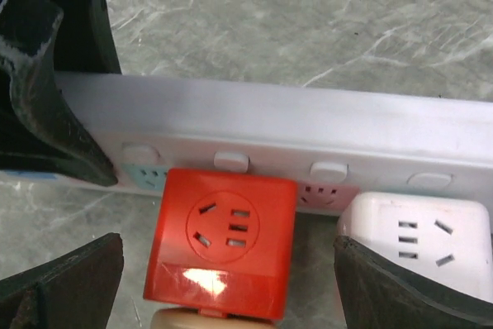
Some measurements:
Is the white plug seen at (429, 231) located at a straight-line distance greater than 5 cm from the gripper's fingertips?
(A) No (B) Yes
B

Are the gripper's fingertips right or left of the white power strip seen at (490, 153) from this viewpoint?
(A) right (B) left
B

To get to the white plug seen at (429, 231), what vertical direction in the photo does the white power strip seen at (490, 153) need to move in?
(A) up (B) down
B

